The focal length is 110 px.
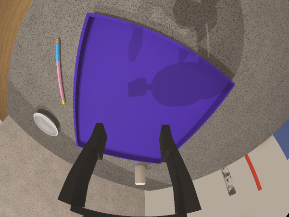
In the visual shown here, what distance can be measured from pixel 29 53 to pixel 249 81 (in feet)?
1.567

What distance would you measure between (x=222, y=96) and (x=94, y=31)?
24.8cm

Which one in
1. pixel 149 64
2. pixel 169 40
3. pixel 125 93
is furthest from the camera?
pixel 125 93

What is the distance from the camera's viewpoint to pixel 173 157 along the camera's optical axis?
0.278 feet

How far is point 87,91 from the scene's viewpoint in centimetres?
18.1

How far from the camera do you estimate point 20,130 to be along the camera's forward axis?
28.1 cm

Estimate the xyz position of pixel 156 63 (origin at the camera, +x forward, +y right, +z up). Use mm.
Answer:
(157, 17, 67)

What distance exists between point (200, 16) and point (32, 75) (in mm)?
331

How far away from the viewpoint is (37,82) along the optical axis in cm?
15.9

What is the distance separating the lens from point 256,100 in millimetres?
211

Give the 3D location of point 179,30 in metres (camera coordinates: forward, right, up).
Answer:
(0.127, 0.050, 0.110)

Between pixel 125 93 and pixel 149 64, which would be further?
pixel 125 93

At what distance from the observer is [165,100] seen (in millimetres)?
200

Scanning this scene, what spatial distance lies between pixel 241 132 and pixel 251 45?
1.021ft

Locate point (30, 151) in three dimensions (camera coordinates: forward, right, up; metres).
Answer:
(0.286, -0.510, -0.197)

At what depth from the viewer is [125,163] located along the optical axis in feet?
1.206

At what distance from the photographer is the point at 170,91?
0.617 ft

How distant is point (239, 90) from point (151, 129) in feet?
0.747

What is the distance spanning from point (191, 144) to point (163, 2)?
1.123 feet

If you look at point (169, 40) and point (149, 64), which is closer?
point (169, 40)

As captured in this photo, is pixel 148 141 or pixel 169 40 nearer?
pixel 169 40

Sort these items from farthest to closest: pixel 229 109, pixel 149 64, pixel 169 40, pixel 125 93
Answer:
pixel 229 109, pixel 125 93, pixel 149 64, pixel 169 40

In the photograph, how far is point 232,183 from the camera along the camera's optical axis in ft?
2.689
